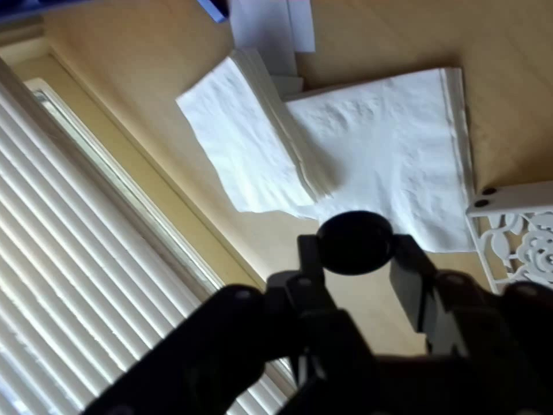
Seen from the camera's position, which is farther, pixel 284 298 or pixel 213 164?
pixel 213 164

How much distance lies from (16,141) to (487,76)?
0.61m

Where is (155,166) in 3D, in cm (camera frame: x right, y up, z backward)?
(-19.3, 6.5, -68.0)

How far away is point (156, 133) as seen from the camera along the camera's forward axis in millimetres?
624

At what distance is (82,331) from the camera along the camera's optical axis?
57.8 cm

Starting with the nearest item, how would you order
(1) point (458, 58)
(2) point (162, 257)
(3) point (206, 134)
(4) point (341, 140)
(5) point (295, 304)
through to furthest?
(5) point (295, 304) → (1) point (458, 58) → (4) point (341, 140) → (3) point (206, 134) → (2) point (162, 257)

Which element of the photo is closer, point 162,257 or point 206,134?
point 206,134

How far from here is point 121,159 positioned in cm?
67.0

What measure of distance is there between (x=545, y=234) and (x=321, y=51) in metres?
0.23

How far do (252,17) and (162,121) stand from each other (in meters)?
0.25

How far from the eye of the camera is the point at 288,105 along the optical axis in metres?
0.41

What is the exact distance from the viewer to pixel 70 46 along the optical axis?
2.110 ft

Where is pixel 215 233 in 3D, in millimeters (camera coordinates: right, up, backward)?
(-98, -42, -675)

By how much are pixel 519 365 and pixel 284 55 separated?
35.8 centimetres

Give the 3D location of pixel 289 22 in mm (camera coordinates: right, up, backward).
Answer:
(11, 163, -373)

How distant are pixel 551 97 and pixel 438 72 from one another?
0.249 ft

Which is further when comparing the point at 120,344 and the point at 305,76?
the point at 120,344

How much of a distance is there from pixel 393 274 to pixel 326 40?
0.26 meters

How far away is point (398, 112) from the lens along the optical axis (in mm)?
350

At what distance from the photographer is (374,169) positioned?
1.296ft

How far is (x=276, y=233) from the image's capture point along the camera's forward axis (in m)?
0.57

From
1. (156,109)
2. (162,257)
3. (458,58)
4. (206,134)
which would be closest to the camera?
(458,58)

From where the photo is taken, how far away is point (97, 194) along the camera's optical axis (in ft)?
2.06
